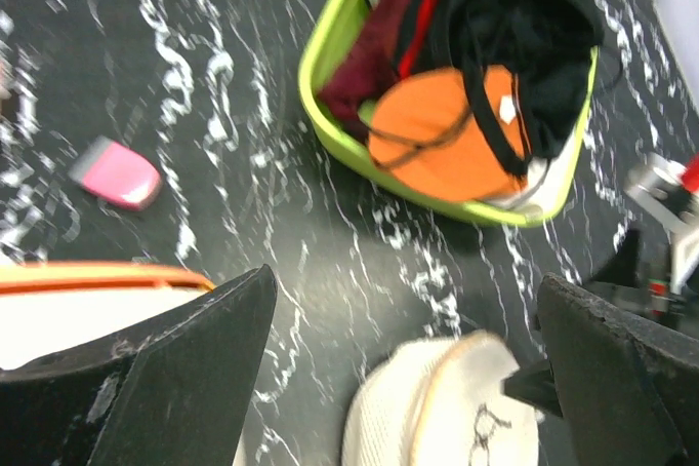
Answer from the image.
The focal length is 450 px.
For the lime-green plastic basin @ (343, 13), what's the left/right correction for the gripper?
Answer: That's 65 millimetres left.
The lime-green plastic basin is how far from the camera?
Answer: Roughly 430 millimetres.
